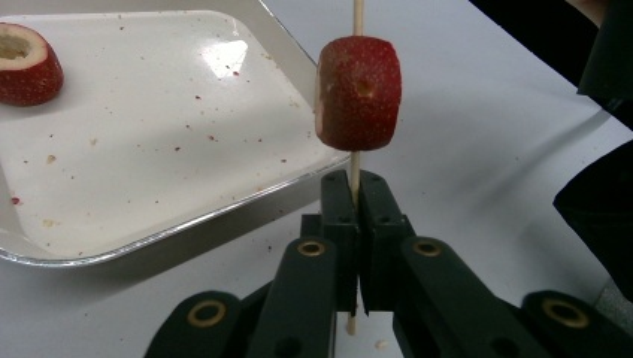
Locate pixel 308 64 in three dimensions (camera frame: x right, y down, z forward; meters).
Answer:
(-0.005, -0.065, 0.183)

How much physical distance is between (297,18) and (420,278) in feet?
0.763

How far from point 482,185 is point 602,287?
3.33 inches

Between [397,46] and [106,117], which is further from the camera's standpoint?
[397,46]

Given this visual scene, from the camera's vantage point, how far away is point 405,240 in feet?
0.233

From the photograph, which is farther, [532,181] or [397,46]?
[397,46]

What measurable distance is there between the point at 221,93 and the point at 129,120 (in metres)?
0.047

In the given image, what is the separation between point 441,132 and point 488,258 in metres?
0.090

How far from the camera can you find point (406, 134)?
8.08 inches

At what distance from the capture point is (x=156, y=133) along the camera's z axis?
0.141 meters

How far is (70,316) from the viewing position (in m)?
0.098

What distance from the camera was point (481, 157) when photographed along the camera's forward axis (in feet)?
0.714

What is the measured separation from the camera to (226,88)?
0.170 meters

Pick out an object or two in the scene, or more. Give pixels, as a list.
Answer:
- thin wooden skewer [356,167]

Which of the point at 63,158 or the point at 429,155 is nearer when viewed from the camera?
the point at 63,158

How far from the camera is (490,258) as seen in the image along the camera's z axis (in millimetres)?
168

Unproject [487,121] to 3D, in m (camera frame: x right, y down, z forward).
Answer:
(0.131, -0.044, 0.247)

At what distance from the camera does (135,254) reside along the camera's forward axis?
0.114 metres
